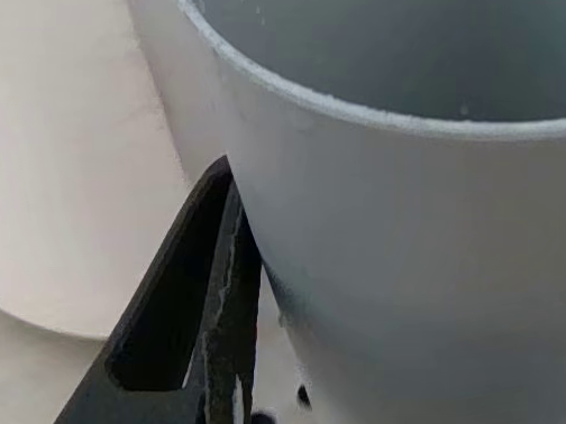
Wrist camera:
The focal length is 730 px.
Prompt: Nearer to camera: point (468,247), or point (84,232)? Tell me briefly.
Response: For point (468,247) versus point (84,232), closer to the camera is point (468,247).

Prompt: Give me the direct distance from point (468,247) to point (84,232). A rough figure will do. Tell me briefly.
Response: The 3D distance between point (468,247) and point (84,232) comes to 0.16m.

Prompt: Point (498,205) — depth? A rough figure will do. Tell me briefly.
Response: In this image, the depth of point (498,205) is roughly 0.07m.

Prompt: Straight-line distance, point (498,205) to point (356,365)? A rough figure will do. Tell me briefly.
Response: The distance separating point (498,205) and point (356,365) is roughly 0.04m.

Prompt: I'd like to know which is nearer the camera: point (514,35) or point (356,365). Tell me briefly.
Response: Of point (514,35) and point (356,365), the one in front from the camera's view is point (356,365).

